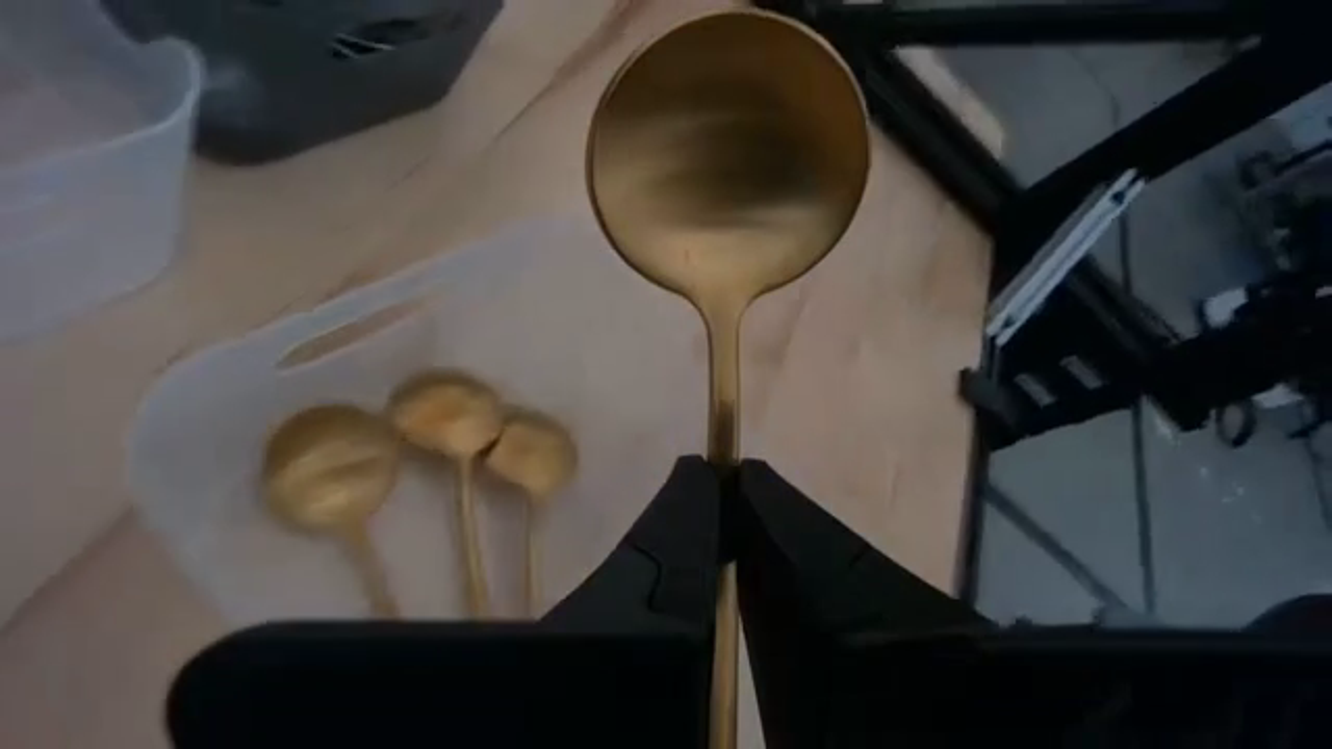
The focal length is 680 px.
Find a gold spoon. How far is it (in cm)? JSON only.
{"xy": [727, 169], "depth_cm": 10.7}
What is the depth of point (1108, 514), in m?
2.016
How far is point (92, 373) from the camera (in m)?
0.195
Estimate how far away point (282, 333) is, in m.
0.228
